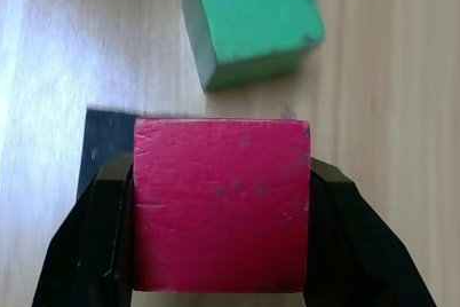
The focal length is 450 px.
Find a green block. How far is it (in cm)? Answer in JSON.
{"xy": [253, 9], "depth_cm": 15.9}
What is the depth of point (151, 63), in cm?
19.5
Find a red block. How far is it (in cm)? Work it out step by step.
Location: (220, 204)
Edges: (133, 205), (308, 207)
Size in the image = √((308 - 133)² + (207 - 205)²) = 175 px
Actual size ≈ 4.0 cm
Depth = focal length × actual size / size in the image = 450 × 4.0 / 175 = 10.3 cm
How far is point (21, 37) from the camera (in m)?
0.193
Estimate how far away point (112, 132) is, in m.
0.189
